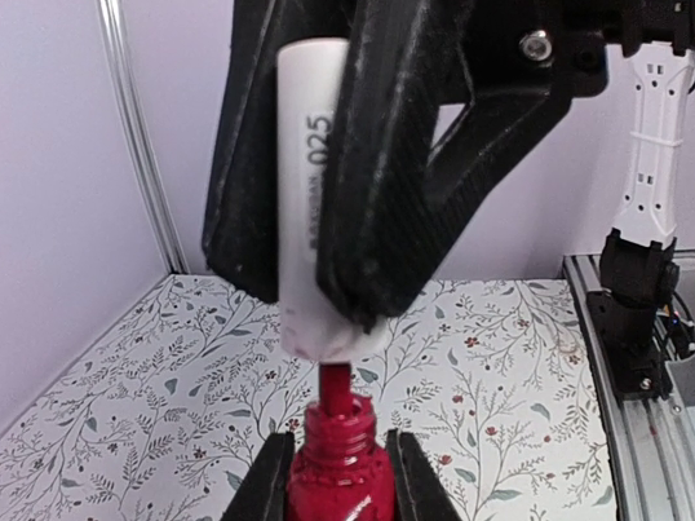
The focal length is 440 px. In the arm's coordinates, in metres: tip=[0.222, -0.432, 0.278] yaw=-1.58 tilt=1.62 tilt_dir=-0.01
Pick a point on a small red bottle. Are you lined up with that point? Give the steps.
Small red bottle: pixel (340, 499)
Spot straight below the gripper: (339, 451)
Error right in the picture ≈ 0.003 m
Error up in the picture ≈ -0.026 m
Picture right, in the arm's axes = (cos(yaw), sin(yaw)) = (cos(-1.58), sin(-1.58)) = (-0.009, -1.000)
Picture up, in the arm's axes = (-sin(yaw), cos(yaw)) = (1.000, -0.009)
Move = error right · picture right + error up · picture up = 0.003 · (-0.009, -1.000) + (-0.026) · (1.000, -0.009) = (-0.026, -0.003) m
Goal = tip + move = (0.222, -0.432) + (-0.026, -0.003) = (0.196, -0.435) m
Length of the move = √((-0.026)² + (-0.003)²) = 0.026 m
Lined up (within 0.02 m)? 0.026 ≥ 0.02, so no
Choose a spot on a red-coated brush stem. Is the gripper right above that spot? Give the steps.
Red-coated brush stem: pixel (335, 385)
Spot straight below the gripper: (339, 451)
Error right in the picture ≈ 0.004 m
Error up in the picture ≈ -0.013 m (measured parallel to the ground, though from here the point appears above the landing spot)
Picture right, in the arm's axes = (cos(yaw), sin(yaw)) = (cos(-1.58), sin(-1.58)) = (-0.009, -1.000)
Picture up, in the arm's axes = (-sin(yaw), cos(yaw)) = (1.000, -0.009)
Move = error right · picture right + error up · picture up = 0.004 · (-0.009, -1.000) + (-0.013) · (1.000, -0.009) = (-0.013, -0.004) m
Goal = tip + move = (0.222, -0.432) + (-0.013, -0.004) = (0.209, -0.436) m
Length of the move = √((-0.013)² + (-0.004)²) = 0.014 m
Lined up (within 0.02 m)? 0.014 < 0.02, so yes
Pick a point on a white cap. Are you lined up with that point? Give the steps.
White cap: pixel (317, 195)
Spot straight below the gripper: (339, 451)
Error right in the picture ≈ 0.007 m (measured parallel to the ground, though from here the point appears left of the landing spot)
Error up in the picture ≈ -0.013 m (measured parallel to the ground, though from here the point appears above the landing spot)
Picture right, in the arm's axes = (cos(yaw), sin(yaw)) = (cos(-1.58), sin(-1.58)) = (-0.009, -1.000)
Picture up, in the arm's axes = (-sin(yaw), cos(yaw)) = (1.000, -0.009)
Move = error right · picture right + error up · picture up = 0.007 · (-0.009, -1.000) + (-0.013) · (1.000, -0.009) = (-0.013, -0.007) m
Goal = tip + move = (0.222, -0.432) + (-0.013, -0.007) = (0.209, -0.439) m
Length of the move = √((-0.013)² + (-0.007)²) = 0.015 m
Lined up (within 0.02 m)? 0.015 < 0.02, so yes
